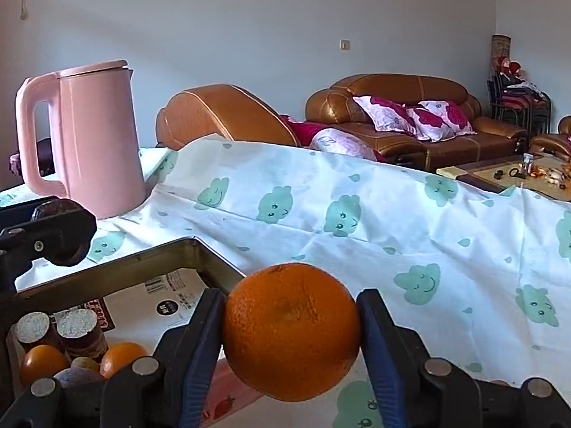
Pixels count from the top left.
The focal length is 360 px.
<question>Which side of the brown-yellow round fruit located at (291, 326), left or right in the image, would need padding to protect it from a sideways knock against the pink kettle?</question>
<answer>left</answer>
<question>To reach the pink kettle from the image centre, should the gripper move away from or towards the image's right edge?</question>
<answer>away from</answer>
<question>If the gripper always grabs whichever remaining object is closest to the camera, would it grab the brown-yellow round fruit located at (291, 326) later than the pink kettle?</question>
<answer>no</answer>
